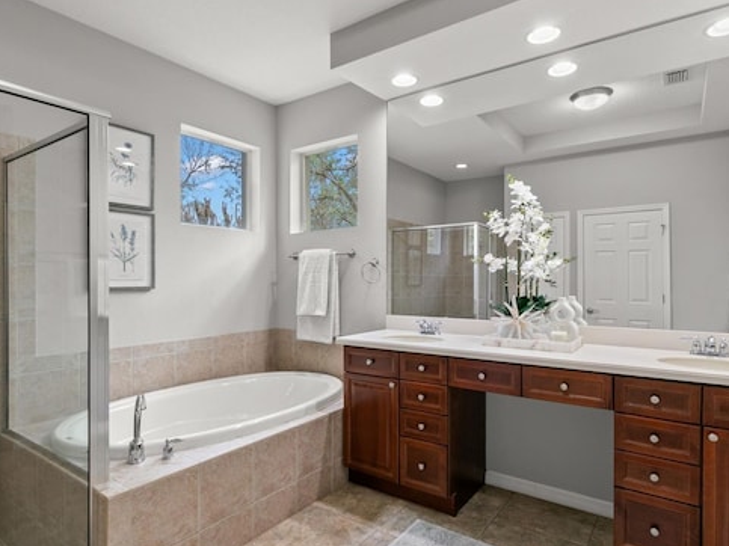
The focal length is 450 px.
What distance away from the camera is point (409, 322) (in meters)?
2.95

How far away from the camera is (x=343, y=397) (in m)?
2.73

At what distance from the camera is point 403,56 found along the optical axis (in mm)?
2342

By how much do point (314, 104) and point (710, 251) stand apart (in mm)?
2682

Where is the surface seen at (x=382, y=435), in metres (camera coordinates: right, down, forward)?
(0.10, 0.90, 2.46)

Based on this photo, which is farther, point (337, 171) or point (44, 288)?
point (337, 171)

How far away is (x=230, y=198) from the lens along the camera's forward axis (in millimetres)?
3451

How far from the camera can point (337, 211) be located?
341 centimetres

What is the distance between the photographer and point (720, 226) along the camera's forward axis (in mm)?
2006

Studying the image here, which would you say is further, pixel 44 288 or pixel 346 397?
pixel 346 397

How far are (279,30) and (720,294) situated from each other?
2.61m

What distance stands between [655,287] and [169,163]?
2889 millimetres

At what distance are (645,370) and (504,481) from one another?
1268 mm

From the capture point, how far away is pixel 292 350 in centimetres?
350

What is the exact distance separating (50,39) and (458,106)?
222cm

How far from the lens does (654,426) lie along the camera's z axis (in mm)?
1691

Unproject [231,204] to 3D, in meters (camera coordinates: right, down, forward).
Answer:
(-1.01, -0.52, 3.46)

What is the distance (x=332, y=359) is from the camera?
328 centimetres

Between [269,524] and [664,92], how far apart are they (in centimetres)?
283

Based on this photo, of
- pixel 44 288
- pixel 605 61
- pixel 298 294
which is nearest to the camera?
pixel 44 288

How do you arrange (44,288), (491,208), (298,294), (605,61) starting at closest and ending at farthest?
(44,288) < (605,61) < (491,208) < (298,294)

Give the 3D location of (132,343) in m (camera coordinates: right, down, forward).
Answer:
(-1.40, 0.42, 2.72)
